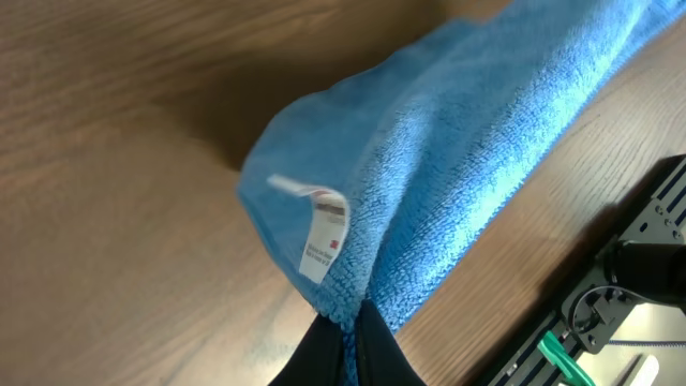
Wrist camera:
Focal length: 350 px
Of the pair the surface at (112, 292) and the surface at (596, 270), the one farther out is the surface at (596, 270).
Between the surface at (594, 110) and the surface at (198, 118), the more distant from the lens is the surface at (594, 110).
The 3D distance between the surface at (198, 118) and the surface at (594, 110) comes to 0.470 meters.
